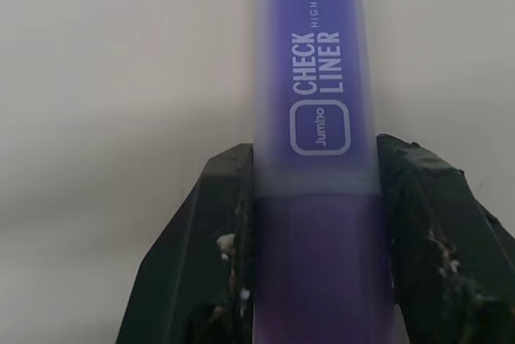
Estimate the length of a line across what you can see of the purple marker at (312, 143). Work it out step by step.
Real size ≈ 2.3 cm
Endpoints: (255, 143), (374, 143)
Size in the image = 374 − 255 = 119 px
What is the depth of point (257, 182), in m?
0.086
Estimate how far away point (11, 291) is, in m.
0.095
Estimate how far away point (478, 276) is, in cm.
5.8
